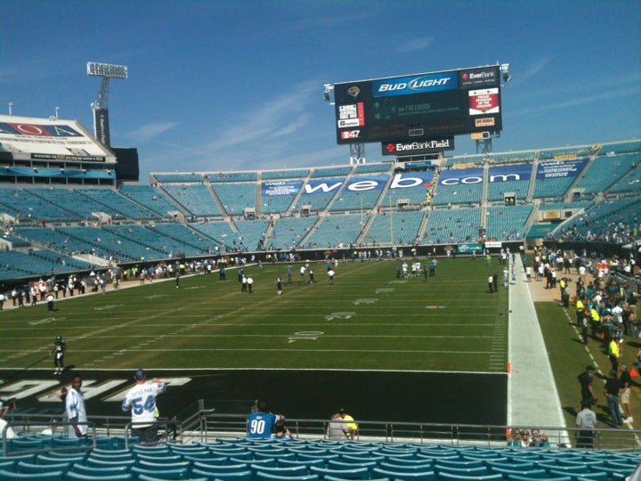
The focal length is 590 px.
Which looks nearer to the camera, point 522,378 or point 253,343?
point 522,378

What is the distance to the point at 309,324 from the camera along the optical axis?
2452 cm

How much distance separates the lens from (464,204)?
6988cm

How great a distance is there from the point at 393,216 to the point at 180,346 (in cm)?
5064

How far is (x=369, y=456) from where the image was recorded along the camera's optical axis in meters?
6.88

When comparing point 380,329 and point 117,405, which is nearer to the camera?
point 117,405

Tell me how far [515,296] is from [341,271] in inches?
806

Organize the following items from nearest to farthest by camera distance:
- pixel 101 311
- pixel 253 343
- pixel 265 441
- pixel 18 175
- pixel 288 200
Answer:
1. pixel 265 441
2. pixel 253 343
3. pixel 101 311
4. pixel 18 175
5. pixel 288 200

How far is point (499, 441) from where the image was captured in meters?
11.8

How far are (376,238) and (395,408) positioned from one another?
52888 mm

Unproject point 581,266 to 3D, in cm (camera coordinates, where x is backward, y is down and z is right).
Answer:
(-3481, 156, 1547)

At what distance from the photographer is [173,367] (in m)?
18.7

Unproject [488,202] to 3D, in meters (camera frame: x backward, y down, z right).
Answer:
(-69.12, -4.45, 19.73)

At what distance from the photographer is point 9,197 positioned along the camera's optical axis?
57875mm

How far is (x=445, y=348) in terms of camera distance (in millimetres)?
19406

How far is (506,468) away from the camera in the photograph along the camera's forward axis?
610 centimetres

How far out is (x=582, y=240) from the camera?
155ft

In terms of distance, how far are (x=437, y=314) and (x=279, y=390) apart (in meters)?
11.6

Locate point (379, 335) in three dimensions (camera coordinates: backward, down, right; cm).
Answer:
(-2197, 354, 221)

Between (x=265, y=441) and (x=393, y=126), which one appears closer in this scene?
(x=265, y=441)

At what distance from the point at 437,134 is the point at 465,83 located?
6.43m

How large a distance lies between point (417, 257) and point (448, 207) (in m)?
13.1

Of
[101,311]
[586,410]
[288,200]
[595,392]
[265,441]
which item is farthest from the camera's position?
[288,200]
